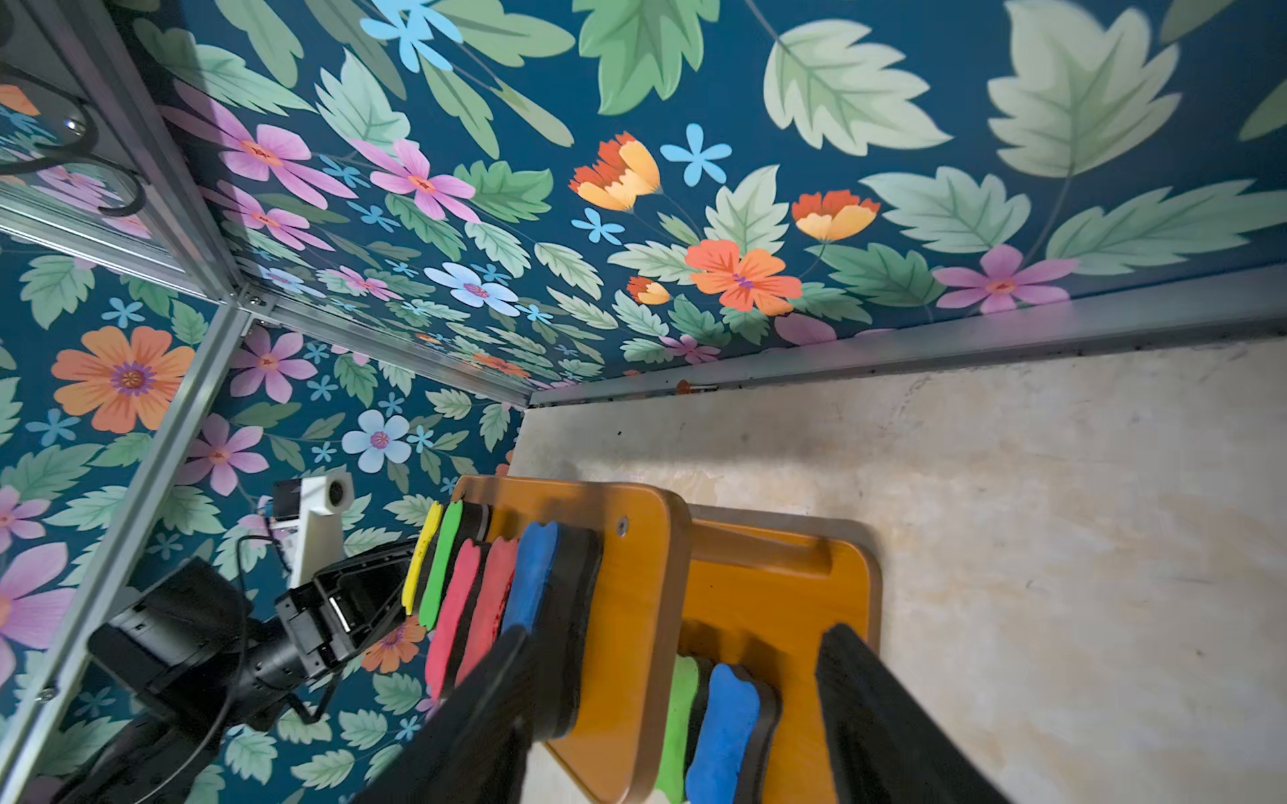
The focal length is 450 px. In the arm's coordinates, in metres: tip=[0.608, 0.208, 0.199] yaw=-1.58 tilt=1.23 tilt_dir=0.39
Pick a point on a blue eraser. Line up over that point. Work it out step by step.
Blue eraser: at (533, 579)
Where the gripper would land: (977, 686)
Gap right in the picture ~ -0.094 m
Gap up in the picture ~ 0.031 m
Picture right, in the arm's axes = (cos(yaw), sin(yaw)) = (cos(-1.58), sin(-1.58)) = (-0.009, -1.000)
Picture up, in the arm's axes = (-sin(yaw), cos(yaw)) = (1.000, -0.009)
Move = gap right * picture right + gap up * picture up = -0.094 * (-0.009, -1.000) + 0.031 * (1.000, -0.009) = (0.032, 0.094) m
Goal = tip + move = (0.608, 0.208) + (0.032, 0.094) = (0.640, 0.302) m
Length of the move = sqrt(0.032**2 + 0.094**2) = 0.099 m
Lined up before the move (within 0.02 m)? 0.099 >= 0.02, so no
